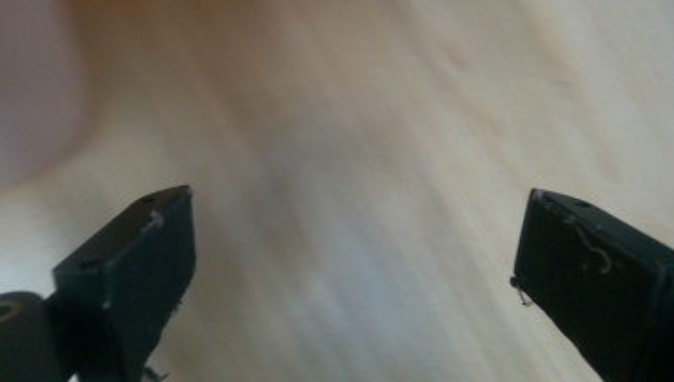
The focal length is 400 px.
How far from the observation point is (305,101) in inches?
6.04

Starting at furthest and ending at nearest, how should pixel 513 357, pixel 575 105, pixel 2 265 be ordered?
1. pixel 575 105
2. pixel 513 357
3. pixel 2 265

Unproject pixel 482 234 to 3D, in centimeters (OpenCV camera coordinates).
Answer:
(6.4, 1.9, 18.2)

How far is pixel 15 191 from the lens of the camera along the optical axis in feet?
0.36

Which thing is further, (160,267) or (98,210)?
(98,210)

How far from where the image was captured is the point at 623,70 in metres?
0.25

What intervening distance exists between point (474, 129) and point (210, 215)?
126 millimetres

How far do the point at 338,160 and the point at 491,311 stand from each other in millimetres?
95

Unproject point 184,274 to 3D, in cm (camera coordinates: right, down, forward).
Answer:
(-3.4, 1.9, 8.7)

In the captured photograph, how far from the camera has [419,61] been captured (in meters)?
0.18

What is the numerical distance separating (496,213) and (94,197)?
0.535 ft

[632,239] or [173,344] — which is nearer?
[632,239]

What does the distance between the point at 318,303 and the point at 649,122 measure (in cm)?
24.0

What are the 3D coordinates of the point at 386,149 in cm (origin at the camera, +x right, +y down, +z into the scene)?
(2.0, -1.7, 16.6)

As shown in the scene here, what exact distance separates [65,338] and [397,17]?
0.17 metres

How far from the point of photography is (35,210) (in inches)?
4.34

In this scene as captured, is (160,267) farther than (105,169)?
No

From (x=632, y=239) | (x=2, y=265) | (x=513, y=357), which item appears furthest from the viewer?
(x=513, y=357)

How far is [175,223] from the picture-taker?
82 millimetres

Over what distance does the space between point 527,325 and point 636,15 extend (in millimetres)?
218

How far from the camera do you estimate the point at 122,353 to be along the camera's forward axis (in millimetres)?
63

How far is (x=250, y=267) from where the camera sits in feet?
0.44

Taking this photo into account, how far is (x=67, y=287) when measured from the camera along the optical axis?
0.06 meters
